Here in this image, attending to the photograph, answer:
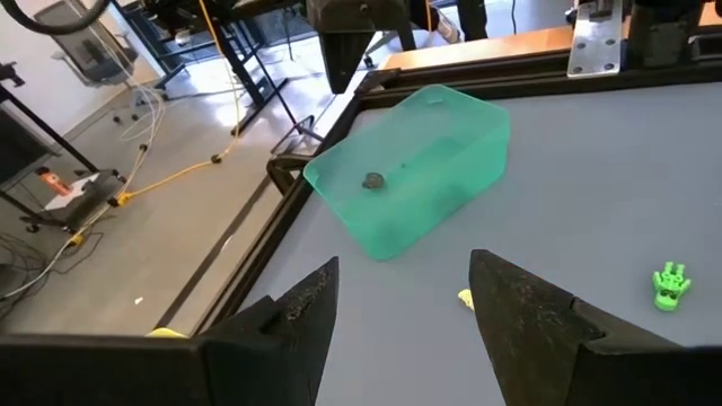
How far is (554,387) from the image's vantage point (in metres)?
0.066

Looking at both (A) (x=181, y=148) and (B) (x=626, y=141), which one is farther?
(A) (x=181, y=148)

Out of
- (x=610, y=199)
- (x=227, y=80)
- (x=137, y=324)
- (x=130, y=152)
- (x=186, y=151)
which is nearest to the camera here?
(x=610, y=199)

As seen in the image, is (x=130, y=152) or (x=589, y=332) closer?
(x=589, y=332)

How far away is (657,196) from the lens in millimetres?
295

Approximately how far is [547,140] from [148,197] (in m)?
2.779

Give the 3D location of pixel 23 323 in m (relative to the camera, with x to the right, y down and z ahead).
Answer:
(-1.918, 0.656, 2.035)

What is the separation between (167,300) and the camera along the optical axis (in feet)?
5.657

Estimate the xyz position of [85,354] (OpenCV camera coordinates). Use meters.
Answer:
(-0.027, 0.014, 0.035)

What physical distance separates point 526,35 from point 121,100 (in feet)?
15.786

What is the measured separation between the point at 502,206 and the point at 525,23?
8.342 ft

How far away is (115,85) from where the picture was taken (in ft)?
13.484

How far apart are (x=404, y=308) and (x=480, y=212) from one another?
0.119 m

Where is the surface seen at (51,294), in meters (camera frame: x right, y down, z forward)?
(-1.847, 0.522, 2.133)

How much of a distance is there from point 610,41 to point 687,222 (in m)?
0.259

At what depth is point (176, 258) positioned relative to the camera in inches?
76.18

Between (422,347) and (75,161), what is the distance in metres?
4.088

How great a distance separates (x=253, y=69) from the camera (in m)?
2.998

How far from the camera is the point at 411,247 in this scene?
0.352 m

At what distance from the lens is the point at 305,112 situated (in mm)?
2659

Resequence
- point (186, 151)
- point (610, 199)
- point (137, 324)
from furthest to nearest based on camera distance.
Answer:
1. point (186, 151)
2. point (137, 324)
3. point (610, 199)

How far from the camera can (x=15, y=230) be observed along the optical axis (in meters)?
2.705

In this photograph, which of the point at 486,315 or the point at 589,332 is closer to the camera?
the point at 589,332
